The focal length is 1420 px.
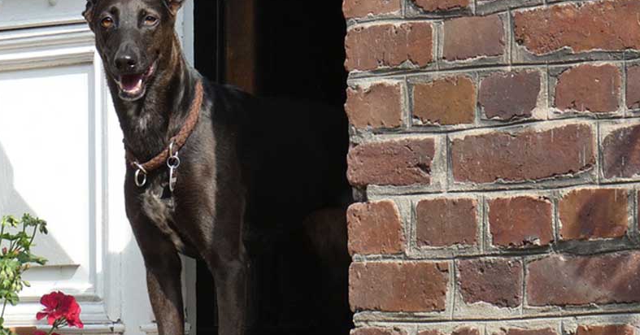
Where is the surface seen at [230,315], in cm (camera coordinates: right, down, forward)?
(-24, 40, 379)

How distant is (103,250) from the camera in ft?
13.4

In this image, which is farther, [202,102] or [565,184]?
[202,102]

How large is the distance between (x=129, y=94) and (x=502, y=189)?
1.13 m

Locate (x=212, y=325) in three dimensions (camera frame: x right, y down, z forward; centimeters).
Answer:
(-38, 56, 504)

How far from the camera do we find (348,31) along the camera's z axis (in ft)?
10.4

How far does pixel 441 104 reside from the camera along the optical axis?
3.04m

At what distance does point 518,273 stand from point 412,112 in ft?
1.39

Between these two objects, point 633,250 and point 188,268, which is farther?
point 188,268

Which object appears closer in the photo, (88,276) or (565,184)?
(565,184)

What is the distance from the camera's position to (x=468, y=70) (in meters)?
3.01

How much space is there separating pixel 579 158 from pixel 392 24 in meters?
0.53

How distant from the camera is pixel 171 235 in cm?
379

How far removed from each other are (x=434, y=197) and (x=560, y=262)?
0.32 m

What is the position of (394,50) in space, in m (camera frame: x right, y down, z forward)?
(0.16, -0.25, 3.10)

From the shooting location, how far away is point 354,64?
10.3ft

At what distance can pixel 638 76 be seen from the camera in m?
2.82

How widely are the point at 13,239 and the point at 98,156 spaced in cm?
39

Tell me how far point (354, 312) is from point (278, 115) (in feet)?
3.97

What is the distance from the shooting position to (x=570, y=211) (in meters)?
2.88

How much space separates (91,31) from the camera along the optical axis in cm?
403
